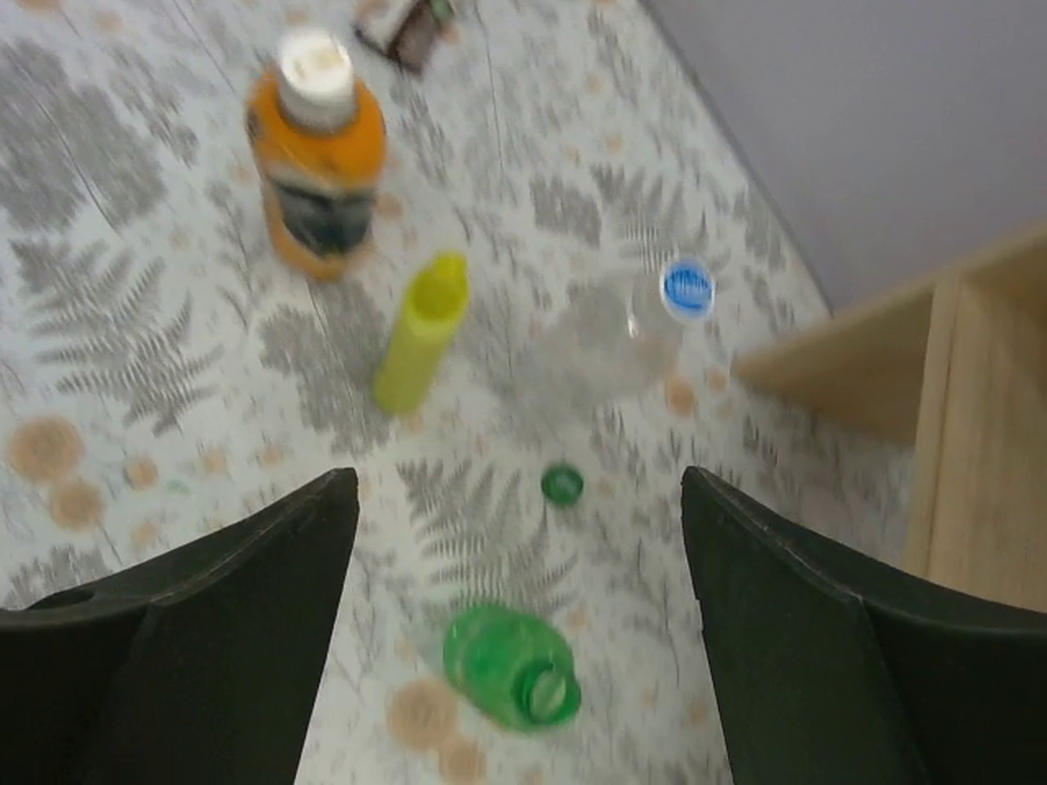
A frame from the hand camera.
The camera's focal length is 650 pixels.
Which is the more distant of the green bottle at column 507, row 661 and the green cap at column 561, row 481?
The green cap.
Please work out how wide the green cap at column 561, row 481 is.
3.0 centimetres.
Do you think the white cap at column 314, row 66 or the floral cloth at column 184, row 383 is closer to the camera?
The white cap.
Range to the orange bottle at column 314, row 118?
29.6 centimetres.
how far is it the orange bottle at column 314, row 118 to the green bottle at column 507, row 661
28.0 centimetres.
